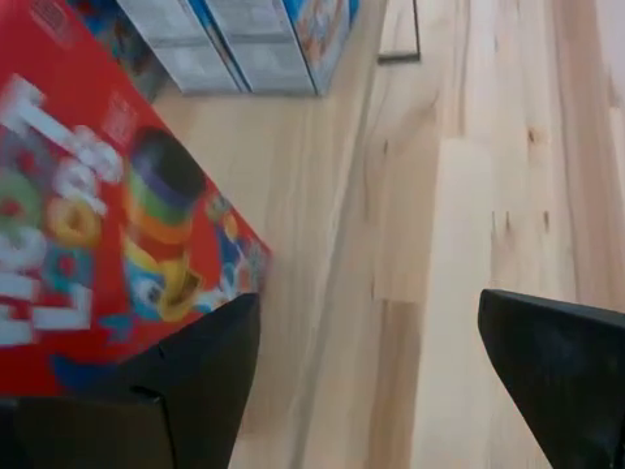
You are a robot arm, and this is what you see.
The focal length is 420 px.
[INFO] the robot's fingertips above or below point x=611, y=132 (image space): Below
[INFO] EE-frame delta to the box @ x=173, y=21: Left 82 mm, up 83 mm, forward 117 mm
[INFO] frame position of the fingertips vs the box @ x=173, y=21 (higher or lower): Lower
